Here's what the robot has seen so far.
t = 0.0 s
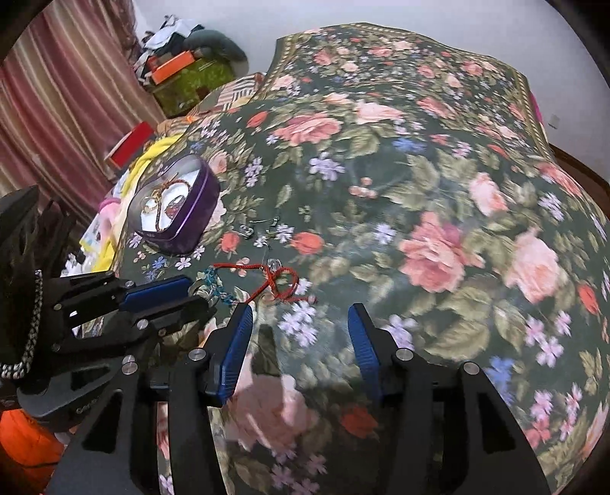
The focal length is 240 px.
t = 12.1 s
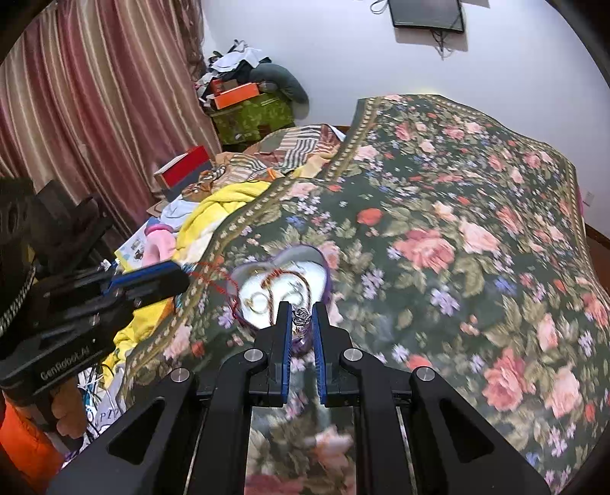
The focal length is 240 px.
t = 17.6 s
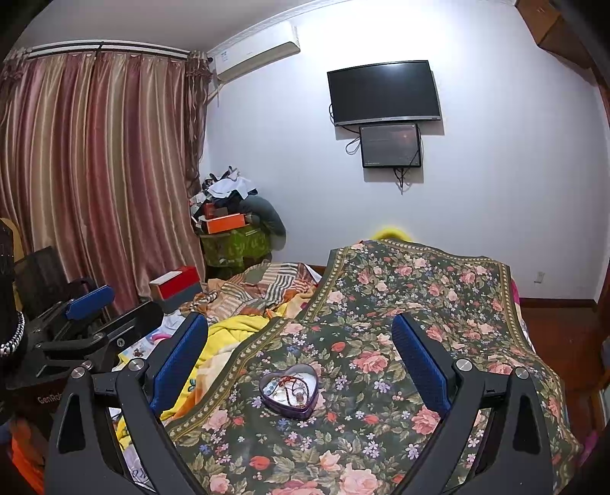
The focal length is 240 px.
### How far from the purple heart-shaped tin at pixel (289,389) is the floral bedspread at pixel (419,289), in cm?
55.7 cm

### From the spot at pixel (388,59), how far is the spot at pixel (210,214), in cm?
175.7 cm

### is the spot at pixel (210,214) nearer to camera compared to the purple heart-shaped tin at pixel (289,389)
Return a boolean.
false

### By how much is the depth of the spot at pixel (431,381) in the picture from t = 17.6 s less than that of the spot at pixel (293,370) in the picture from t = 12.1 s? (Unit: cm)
11.7 cm

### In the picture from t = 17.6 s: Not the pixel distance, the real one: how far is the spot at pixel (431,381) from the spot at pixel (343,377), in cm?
34.5 cm

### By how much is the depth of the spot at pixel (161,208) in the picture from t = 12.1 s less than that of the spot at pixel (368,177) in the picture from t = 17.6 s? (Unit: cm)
45.3 cm

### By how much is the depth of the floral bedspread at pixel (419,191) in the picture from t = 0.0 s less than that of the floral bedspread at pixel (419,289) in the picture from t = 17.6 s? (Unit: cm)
54.9 cm

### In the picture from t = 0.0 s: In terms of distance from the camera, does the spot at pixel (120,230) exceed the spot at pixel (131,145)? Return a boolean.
false

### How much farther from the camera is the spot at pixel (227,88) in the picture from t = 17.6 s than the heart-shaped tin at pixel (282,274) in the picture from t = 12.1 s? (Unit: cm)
156.6 cm

